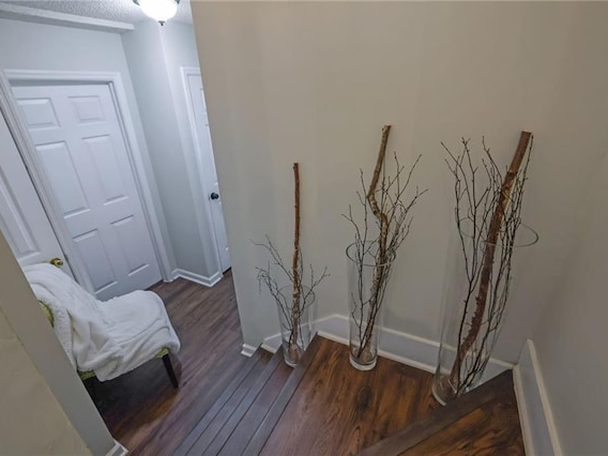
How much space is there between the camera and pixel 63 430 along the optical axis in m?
0.47

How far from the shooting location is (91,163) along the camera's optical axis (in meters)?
2.56

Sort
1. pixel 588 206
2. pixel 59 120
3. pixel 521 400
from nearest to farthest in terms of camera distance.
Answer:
1. pixel 588 206
2. pixel 521 400
3. pixel 59 120

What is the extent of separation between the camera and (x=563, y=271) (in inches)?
43.0

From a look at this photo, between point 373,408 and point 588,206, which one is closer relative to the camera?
point 588,206

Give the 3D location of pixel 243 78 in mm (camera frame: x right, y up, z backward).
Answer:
(-276, 679, -1371)

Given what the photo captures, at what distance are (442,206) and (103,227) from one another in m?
2.82

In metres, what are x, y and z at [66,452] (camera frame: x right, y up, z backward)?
(-0.37, -0.35, -0.48)

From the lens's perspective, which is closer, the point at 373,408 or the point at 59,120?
the point at 373,408

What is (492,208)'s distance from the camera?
43.3 inches

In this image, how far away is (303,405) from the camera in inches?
54.4

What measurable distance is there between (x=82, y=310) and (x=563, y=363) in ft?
7.21

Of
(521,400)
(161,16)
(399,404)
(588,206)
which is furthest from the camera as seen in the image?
(161,16)

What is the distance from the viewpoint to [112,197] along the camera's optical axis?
2758 millimetres

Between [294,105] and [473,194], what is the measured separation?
0.81 m

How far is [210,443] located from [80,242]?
6.80ft

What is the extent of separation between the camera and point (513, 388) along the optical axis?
125cm

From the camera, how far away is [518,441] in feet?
3.49

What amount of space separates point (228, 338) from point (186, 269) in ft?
3.79

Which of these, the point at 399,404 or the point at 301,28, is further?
the point at 399,404

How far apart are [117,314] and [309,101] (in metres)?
1.91

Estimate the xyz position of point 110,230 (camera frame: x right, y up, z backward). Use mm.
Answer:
(-1797, -24, -2797)

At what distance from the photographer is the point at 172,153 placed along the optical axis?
9.07 ft
